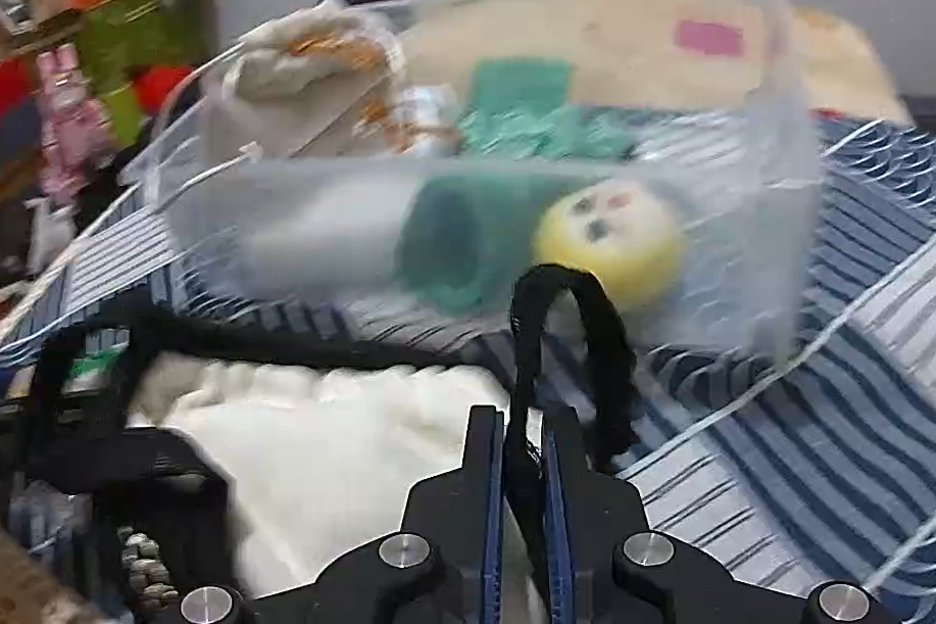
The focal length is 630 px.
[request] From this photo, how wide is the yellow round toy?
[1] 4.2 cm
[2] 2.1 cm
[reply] 1
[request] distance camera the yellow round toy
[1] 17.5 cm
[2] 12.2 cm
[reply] 1
